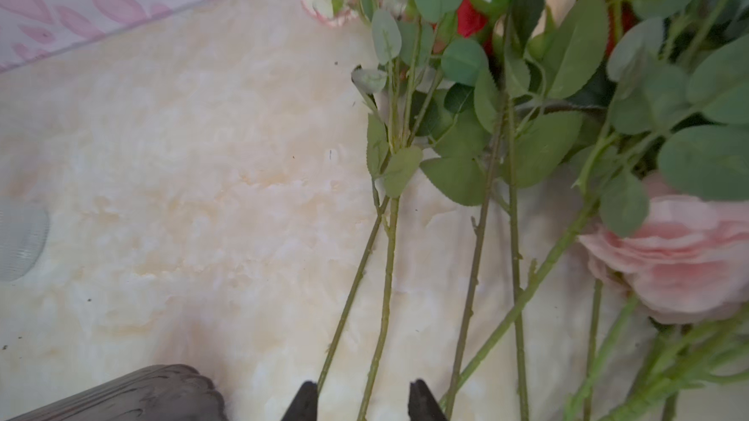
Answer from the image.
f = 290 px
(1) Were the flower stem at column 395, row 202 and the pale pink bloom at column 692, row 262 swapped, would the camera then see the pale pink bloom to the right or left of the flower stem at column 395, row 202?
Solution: Left
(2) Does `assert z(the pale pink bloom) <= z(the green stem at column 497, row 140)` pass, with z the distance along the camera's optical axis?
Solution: Yes
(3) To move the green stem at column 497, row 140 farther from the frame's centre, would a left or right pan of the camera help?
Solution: Left
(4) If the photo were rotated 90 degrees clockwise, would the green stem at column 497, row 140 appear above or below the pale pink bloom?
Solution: Above
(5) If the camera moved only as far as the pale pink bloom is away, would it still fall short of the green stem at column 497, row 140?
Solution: Yes
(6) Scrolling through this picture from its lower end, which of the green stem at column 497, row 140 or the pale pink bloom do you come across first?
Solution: The pale pink bloom
